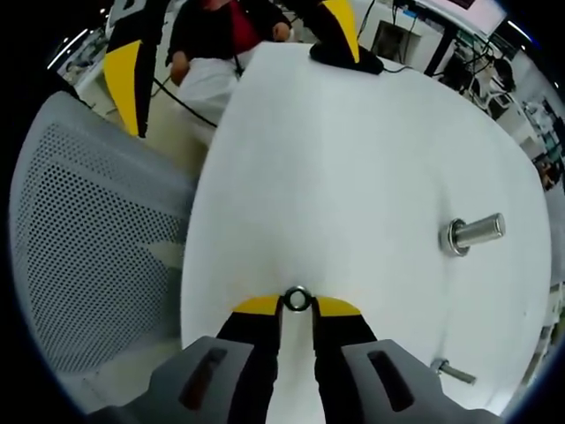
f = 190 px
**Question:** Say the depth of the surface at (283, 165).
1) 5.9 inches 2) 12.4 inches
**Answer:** 1

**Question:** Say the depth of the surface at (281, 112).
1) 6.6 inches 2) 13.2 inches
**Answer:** 1

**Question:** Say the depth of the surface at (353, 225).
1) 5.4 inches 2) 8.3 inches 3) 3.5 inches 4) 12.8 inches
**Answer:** 1

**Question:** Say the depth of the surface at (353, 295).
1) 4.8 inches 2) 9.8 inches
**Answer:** 1

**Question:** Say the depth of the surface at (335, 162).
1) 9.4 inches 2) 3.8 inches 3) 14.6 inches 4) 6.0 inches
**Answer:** 4

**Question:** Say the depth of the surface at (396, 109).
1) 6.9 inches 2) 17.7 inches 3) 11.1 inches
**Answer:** 1

